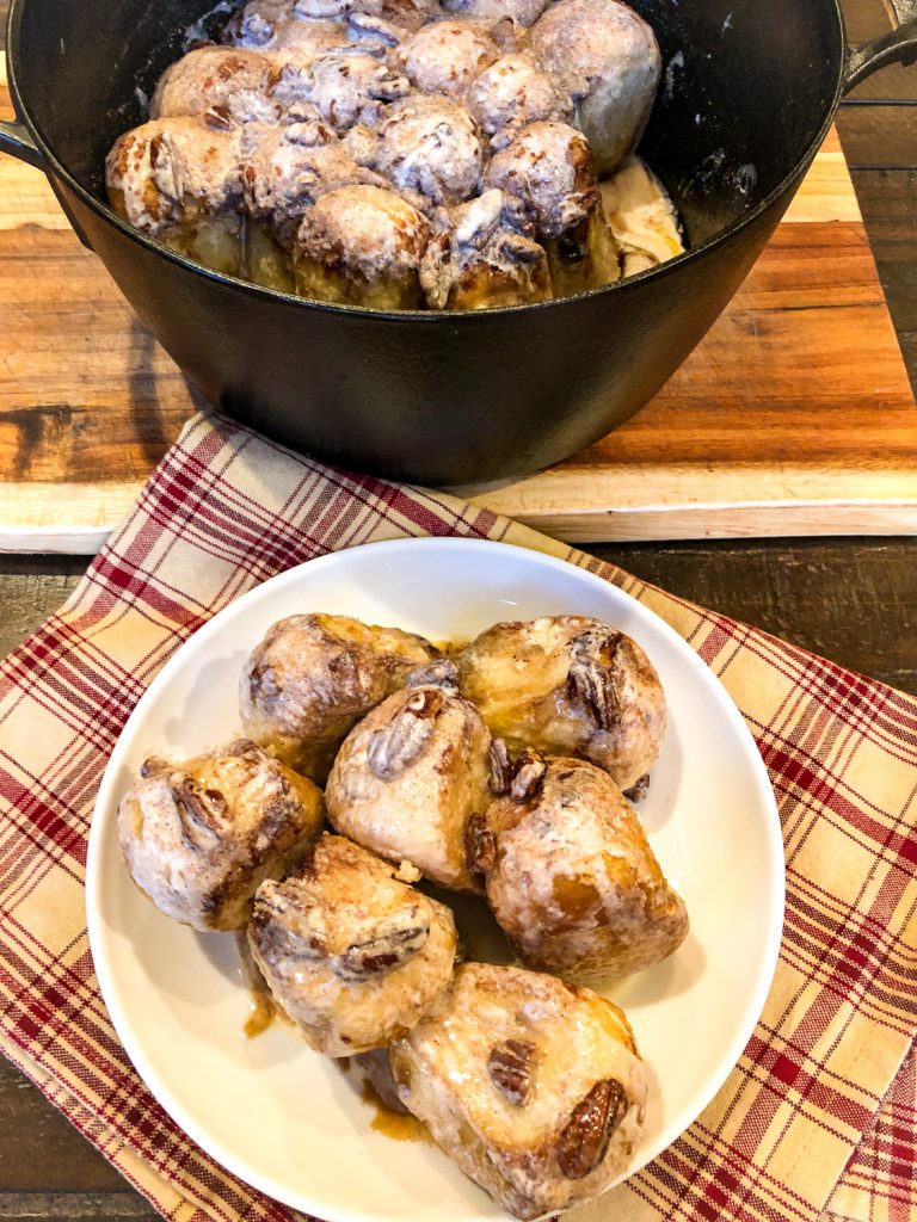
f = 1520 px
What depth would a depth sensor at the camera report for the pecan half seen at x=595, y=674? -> about 0.462 m
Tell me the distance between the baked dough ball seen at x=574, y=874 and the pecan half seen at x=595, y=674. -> about 0.065 m
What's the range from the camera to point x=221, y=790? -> about 0.435 m
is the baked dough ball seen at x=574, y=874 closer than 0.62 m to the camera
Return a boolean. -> true
